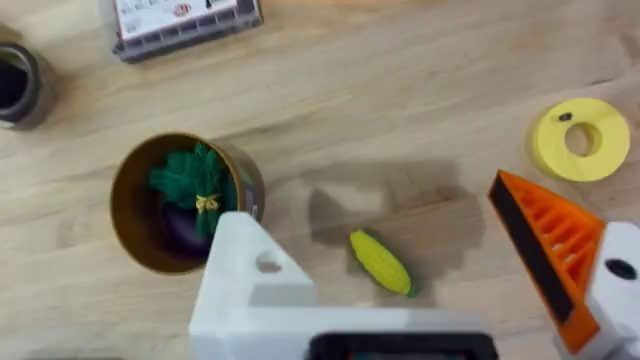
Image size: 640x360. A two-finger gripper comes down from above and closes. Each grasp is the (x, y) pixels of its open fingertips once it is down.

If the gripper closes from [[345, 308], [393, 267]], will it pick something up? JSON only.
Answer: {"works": false, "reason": "finger_hits_object"}

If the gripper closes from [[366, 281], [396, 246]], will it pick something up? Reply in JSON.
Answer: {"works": true}

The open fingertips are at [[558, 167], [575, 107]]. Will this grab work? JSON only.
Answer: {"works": false, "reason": "too_narrow"}

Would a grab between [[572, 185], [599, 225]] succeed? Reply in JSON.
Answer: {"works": false, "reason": "misses"}

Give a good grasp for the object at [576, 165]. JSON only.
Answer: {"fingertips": [[570, 198], [583, 136]]}

